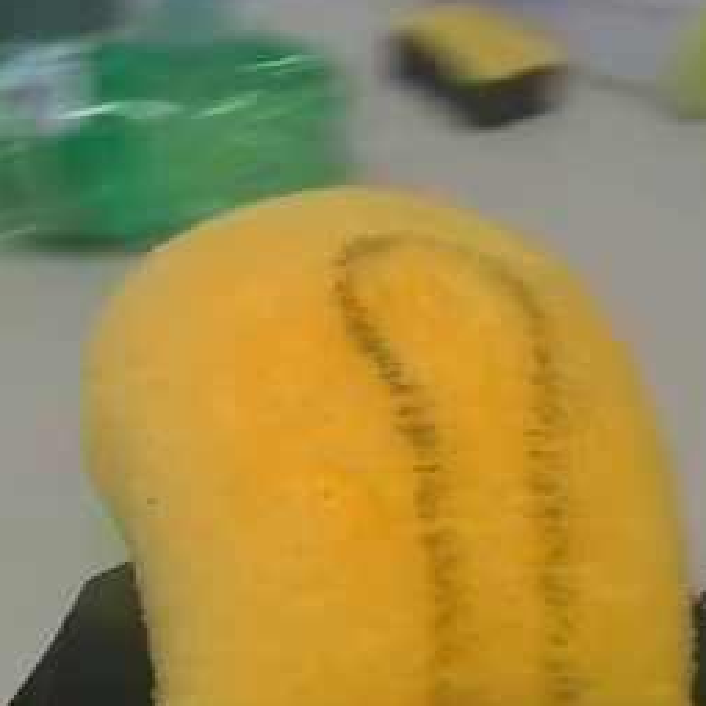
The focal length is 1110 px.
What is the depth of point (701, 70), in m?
0.380
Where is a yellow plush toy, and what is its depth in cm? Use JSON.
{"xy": [377, 447], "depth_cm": 6.7}
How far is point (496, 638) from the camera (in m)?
0.063
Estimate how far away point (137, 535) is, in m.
0.074
